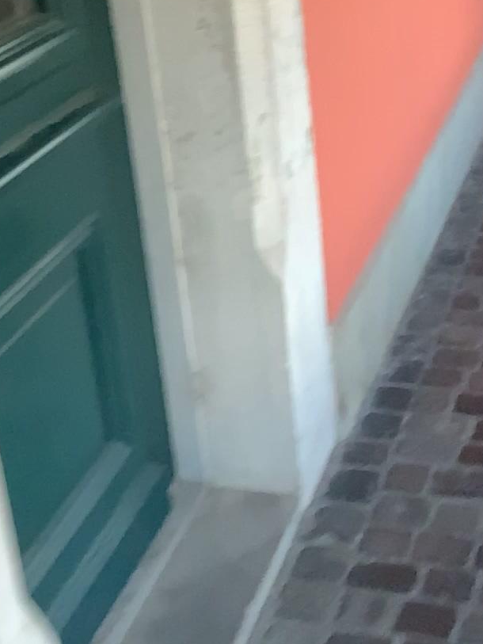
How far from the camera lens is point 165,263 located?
7.20 ft

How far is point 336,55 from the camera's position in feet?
7.81

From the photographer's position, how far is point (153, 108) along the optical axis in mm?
2059

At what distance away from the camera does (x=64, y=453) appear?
1957 millimetres

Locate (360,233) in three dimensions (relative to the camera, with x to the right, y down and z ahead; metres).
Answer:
(0.25, -0.18, 2.62)

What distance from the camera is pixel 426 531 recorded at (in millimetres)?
2253

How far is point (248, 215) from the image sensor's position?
211cm

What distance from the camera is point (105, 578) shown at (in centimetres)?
207

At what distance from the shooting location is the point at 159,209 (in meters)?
2.15

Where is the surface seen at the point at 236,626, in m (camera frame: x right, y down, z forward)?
(-0.01, 0.47, 2.05)

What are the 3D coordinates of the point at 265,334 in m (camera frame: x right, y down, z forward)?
(0.04, 0.02, 2.21)

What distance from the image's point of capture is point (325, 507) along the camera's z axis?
7.72 ft
